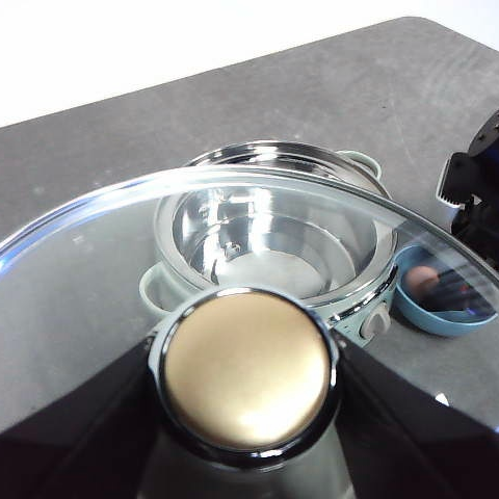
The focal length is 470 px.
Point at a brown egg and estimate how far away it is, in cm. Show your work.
Location: (420, 280)
Opposite edges: (407, 293), (431, 268)
Apparent size = √((431 − 407)² + (293 − 268)²) = 35 px
Real size ≈ 3.5 cm
Depth = focal length × real size ÷ apparent size = 470 × 3.5 ÷ 35 = 47.0 cm
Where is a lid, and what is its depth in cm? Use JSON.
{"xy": [51, 307], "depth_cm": 51.7}
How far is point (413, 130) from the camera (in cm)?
78.9
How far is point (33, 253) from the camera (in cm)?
17.3
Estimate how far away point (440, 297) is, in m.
0.486
